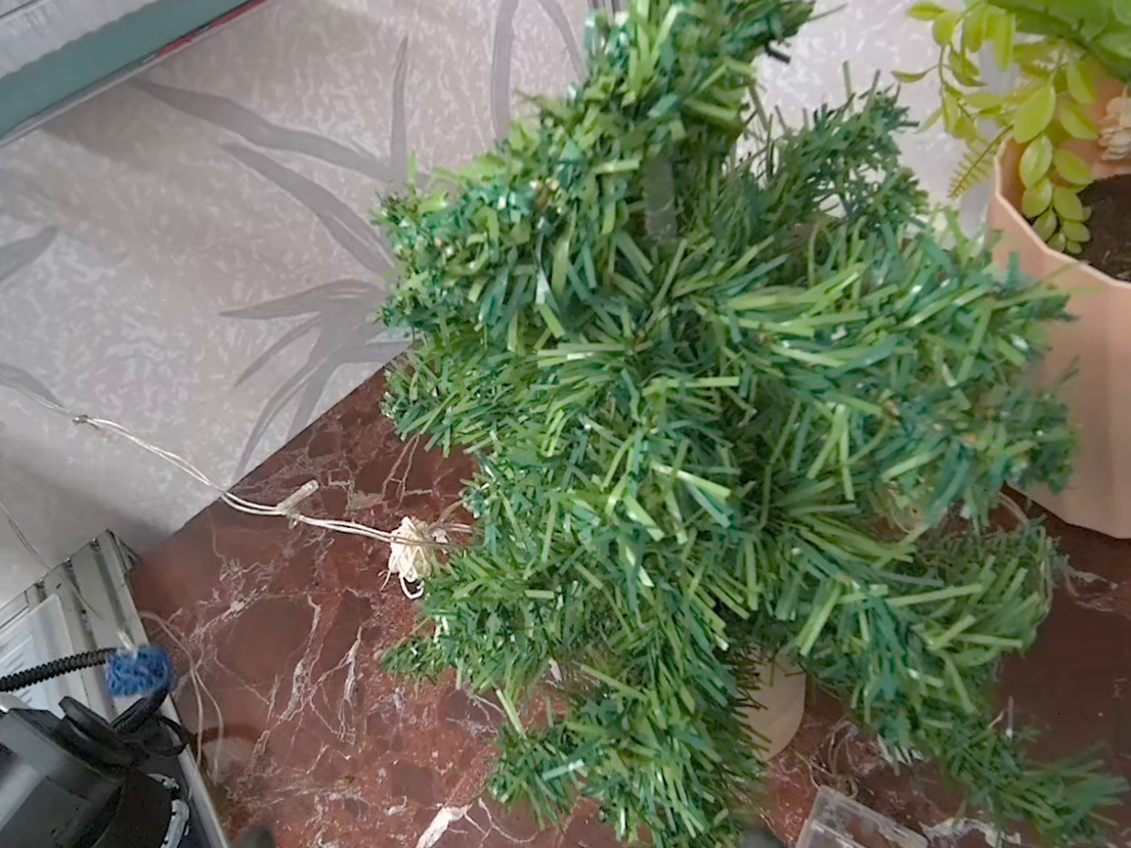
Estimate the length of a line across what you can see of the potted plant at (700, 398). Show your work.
Real size ≈ 20.0 cm
Edge pixels: (396, 422), (1029, 373)
Size in the image = √((1029 - 396)² + (422 - 373)²) = 635 px
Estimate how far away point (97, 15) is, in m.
0.511
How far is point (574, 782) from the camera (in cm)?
24.8
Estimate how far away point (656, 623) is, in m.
0.205
